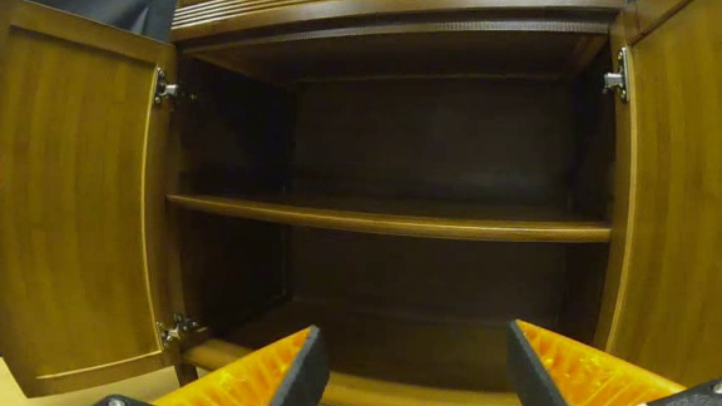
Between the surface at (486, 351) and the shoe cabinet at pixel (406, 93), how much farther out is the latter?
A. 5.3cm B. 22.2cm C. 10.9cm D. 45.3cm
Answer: C.
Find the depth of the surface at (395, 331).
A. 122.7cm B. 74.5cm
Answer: B.
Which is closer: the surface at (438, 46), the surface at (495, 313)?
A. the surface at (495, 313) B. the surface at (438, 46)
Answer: B.
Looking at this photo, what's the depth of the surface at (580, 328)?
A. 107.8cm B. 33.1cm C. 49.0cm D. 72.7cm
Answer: C.
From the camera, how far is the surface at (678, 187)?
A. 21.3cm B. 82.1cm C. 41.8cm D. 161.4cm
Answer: A.
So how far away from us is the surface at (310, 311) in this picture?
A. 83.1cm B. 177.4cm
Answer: A.
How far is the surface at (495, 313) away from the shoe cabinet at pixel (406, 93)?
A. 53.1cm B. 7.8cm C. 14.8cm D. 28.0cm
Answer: A.
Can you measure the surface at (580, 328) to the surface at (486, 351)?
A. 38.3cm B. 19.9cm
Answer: B.
